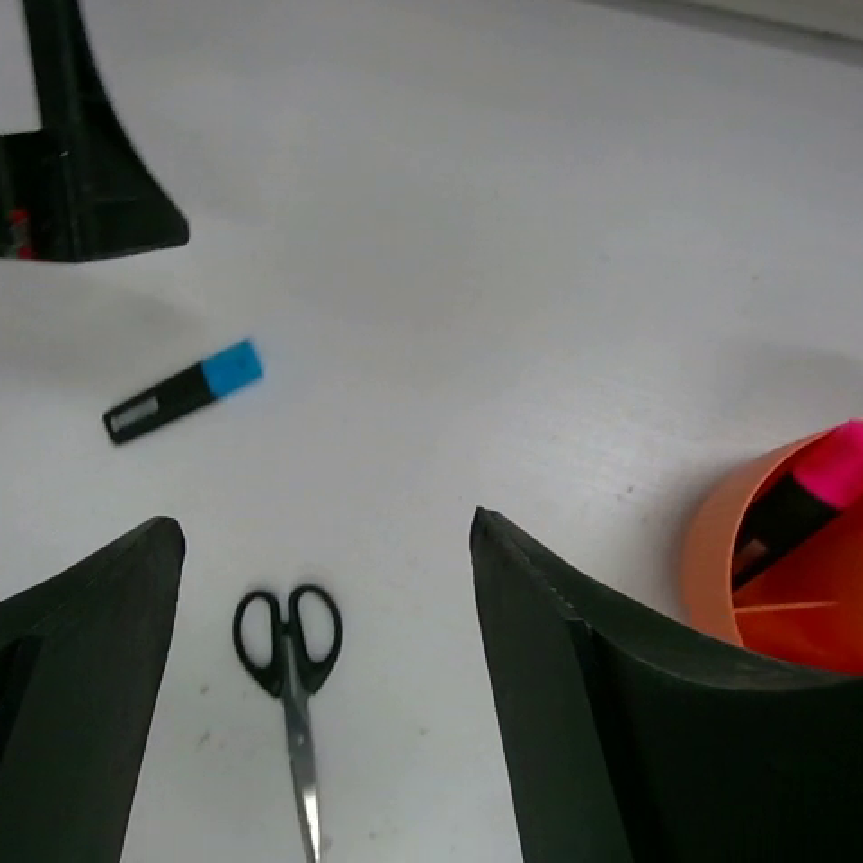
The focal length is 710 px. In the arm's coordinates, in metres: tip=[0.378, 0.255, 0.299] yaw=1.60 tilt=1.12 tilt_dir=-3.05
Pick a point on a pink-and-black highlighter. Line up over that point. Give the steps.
Pink-and-black highlighter: at (844, 466)
Spot straight below the gripper: (412, 578)
Gap right in the image ≈ 0.191 m
Gap up in the image ≈ 0.038 m
Image right, in the arm's axes = (cos(yaw), sin(yaw)) = (cos(1.60), sin(1.60)) = (-0.029, 1.000)
Image up, in the arm's axes = (-sin(yaw), cos(yaw)) = (-1.000, -0.029)
Move = gap right × image right + gap up × image up = 0.191 × (-0.029, 1.000) + 0.038 × (-1.000, -0.029) = (-0.044, 0.190) m
New position = tip + move = (0.378, 0.255) + (-0.044, 0.190) = (0.334, 0.445) m
Distance to move = √((-0.044)² + 0.190²) = 0.195 m
Already lined up (within 0.02 m)? 0.195 ≥ 0.02, so no
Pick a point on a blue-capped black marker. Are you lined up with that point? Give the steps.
Blue-capped black marker: at (225, 373)
Spot straight below the gripper: (412, 578)
Gap right in the image ≈ -0.106 m
Gap up in the image ≈ 0.123 m
Image right, in the arm's axes = (cos(yaw), sin(yaw)) = (cos(1.60), sin(1.60)) = (-0.029, 1.000)
Image up, in the arm's axes = (-sin(yaw), cos(yaw)) = (-1.000, -0.029)
Move = gap right × image right + gap up × image up = -0.106 × (-0.029, 1.000) + 0.123 × (-1.000, -0.029) = (-0.120, -0.110) m
New position = tip + move = (0.378, 0.255) + (-0.120, -0.110) = (0.258, 0.145) m
Distance to move = √((-0.120)² + (-0.110)²) = 0.163 m
Lined up (within 0.02 m)? 0.163 ≥ 0.02, so no
